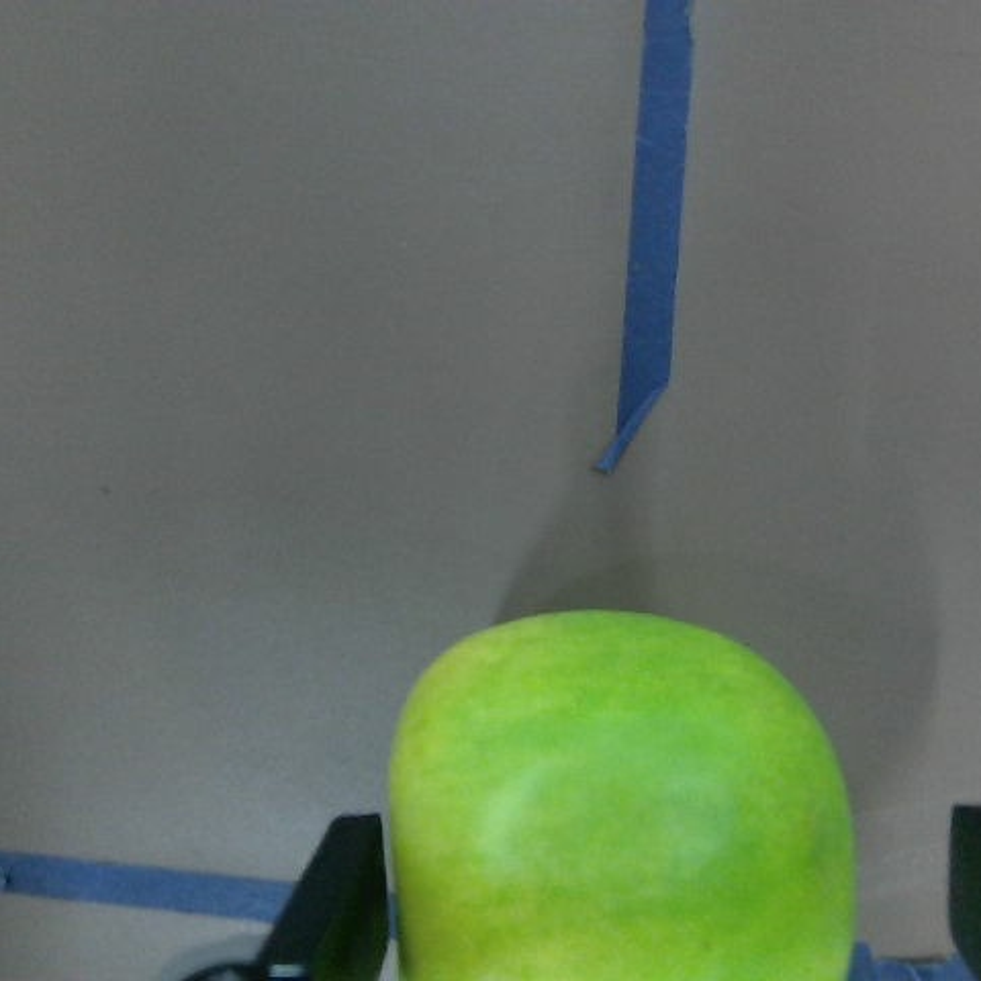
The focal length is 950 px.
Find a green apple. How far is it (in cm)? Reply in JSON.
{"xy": [620, 808], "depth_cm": 15.6}
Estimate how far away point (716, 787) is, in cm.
15.9
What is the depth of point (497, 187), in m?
0.19
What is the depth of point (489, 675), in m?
0.17
